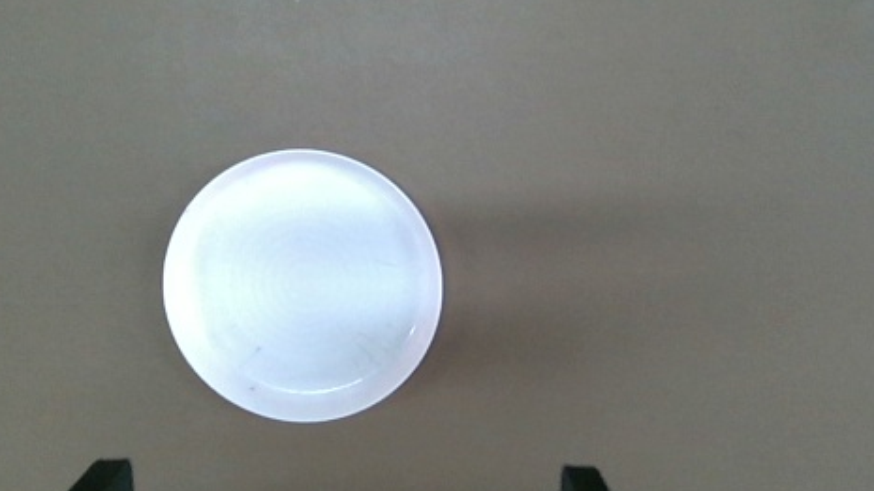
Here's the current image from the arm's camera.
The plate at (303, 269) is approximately 18.3 centimetres in width.
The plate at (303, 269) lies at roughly 49.6 centimetres from the camera.
